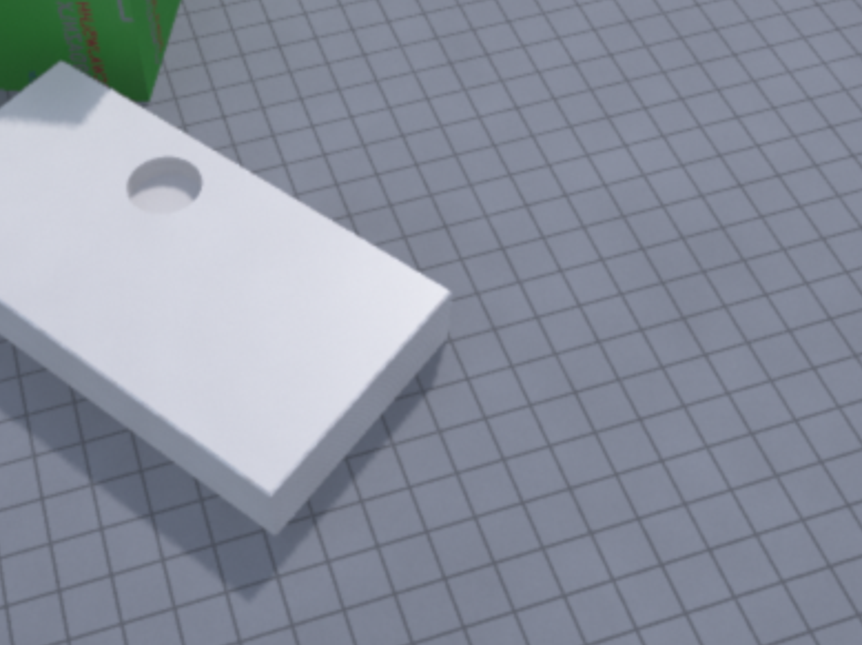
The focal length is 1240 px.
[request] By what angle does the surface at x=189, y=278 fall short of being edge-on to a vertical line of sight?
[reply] about 90°
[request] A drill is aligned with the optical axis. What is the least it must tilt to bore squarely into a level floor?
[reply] about 35°
